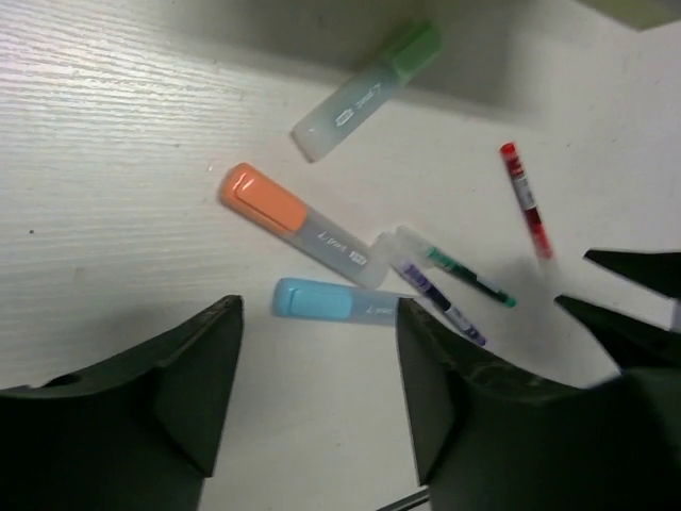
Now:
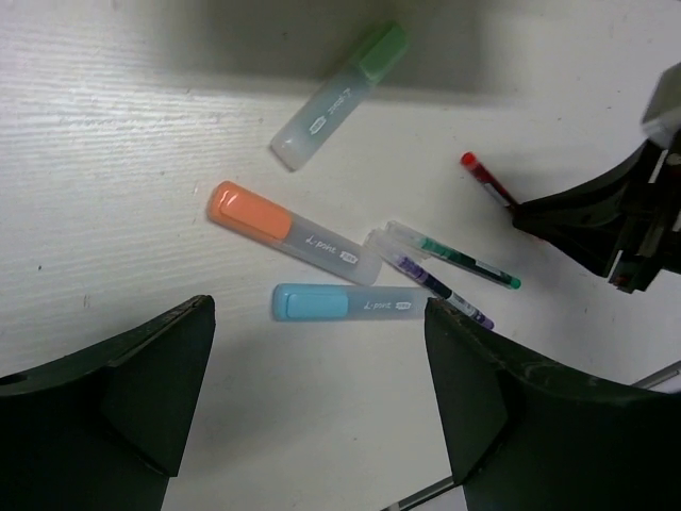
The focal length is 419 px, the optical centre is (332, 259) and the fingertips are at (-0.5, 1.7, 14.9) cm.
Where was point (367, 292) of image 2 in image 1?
[371, 295]
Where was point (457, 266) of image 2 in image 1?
[459, 279]
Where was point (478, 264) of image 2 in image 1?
[478, 280]
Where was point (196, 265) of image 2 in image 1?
[200, 248]
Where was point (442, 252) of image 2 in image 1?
[446, 263]
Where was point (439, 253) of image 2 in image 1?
[444, 264]
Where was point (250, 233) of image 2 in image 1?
[261, 221]
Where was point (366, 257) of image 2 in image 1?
[374, 259]
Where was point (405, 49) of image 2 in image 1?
[439, 53]
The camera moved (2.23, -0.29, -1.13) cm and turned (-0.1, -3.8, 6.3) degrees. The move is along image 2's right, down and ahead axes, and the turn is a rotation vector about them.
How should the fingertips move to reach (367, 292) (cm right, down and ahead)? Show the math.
In image 1: (371, 295)
Lens distortion: small
Without the rotation = (371, 295) rotated by (0.1, 3.8, -6.3) degrees = (403, 289)
Parallax in x = 403 - 367 = 36 px
Pixels from centre = 403 - 332 = 71 px
Depth = (focal length · move right - pixels from centre · move ahead) / parallax = (419 · 2.23 - 71 · (-1.13)) / 36 = (934.37 - (-80.23)) / 36 = 1014.6 / 36 = 28.2 cm
Right of the camera = (x - centre x) · depth / focal length = (367 - 332) · 28.2 / 419 = 2.4 cm
Down from the camera = (y - centre y) · depth / focal length = (292 - 259) · 28.2 / 419 = 2.2 cm
Offset = (right, down, depth) - fingertips = (2.4, 2.2, 28.2) - (-0.5, 1.7, 14.9) = (2.9, 0.5, 13.3) cm
Between the fingers? no
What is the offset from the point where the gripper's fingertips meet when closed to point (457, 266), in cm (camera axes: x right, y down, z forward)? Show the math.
In image 1: (459, 279)
Lens distortion: small
Without the rotation = (459, 279) rotated by (0.1, 3.8, -6.3) degrees = (491, 263)
Parallax in x = 491 - 457 = 34 px
Pixels from centre = 491 - 332 = 159 px
Depth = (focal length · move right - pixels from centre · move ahead) / parallax = (419 · 2.23 - 159 · (-1.13)) / 34 = (934.37 - (-179.67)) / 34 = 1114.04 / 34 = 32.8 cm
Right of the camera = (x - centre x) · depth / focal length = (457 - 332) · 32.8 / 419 = 9.8 cm
Down from the camera = (y - centre y) · depth / focal length = (266 - 259) · 32.8 / 419 = 0.5 cm
Offset = (right, down, depth) - fingertips = (9.8, 0.5, 32.8) - (-0.5, 1.7, 14.9) = (10.3, -1.2, 17.9) cm
Between the fingers? no
